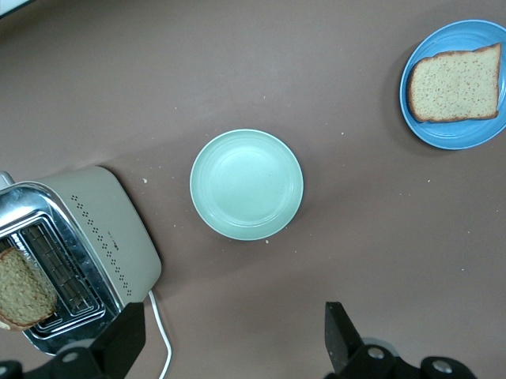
With the gripper as reference, the toaster at (94, 228) sits to the left.
The approach depth from the fingertips to the pale green plate at (247, 184) is about 0.395 metres.
On the wrist cam picture, the pale green plate at (247, 184) is away from where the fingers aim, vertically, by 0.043 metres up.
